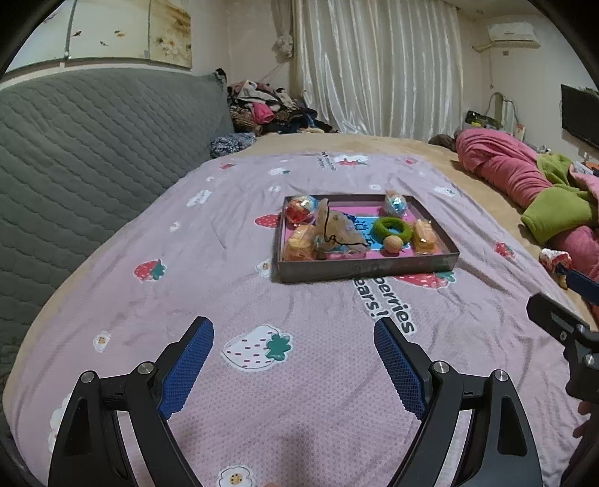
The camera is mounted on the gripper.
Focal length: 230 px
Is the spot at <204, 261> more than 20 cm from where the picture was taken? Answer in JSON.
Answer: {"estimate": true}
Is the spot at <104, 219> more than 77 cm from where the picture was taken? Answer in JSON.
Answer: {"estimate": false}
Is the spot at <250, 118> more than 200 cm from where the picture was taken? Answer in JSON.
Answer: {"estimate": false}
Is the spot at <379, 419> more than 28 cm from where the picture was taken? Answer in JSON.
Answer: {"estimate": false}
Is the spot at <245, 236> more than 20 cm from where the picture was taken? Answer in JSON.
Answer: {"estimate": true}
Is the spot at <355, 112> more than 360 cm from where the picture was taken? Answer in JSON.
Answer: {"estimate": false}
